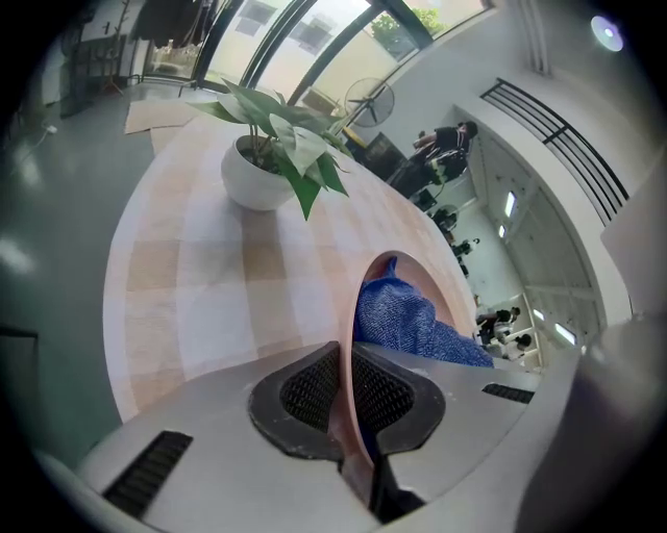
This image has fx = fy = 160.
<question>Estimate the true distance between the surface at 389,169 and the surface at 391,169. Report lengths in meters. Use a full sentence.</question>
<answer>The actual distance between the surface at 389,169 and the surface at 391,169 is close to 0.04 m.</answer>
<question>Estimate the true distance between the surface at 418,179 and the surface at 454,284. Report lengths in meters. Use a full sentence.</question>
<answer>The actual distance between the surface at 418,179 and the surface at 454,284 is close to 1.58 m.</answer>
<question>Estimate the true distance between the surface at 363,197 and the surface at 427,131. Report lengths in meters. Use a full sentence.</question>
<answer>The actual distance between the surface at 363,197 and the surface at 427,131 is close to 3.76 m.</answer>
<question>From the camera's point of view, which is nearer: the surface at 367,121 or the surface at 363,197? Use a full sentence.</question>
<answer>Of the surface at 367,121 and the surface at 363,197, the shallower in depth is the surface at 363,197.</answer>
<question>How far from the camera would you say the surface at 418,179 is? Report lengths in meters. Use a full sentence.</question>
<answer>The estimated depth of the surface at 418,179 from the camera is 1.58 m.</answer>
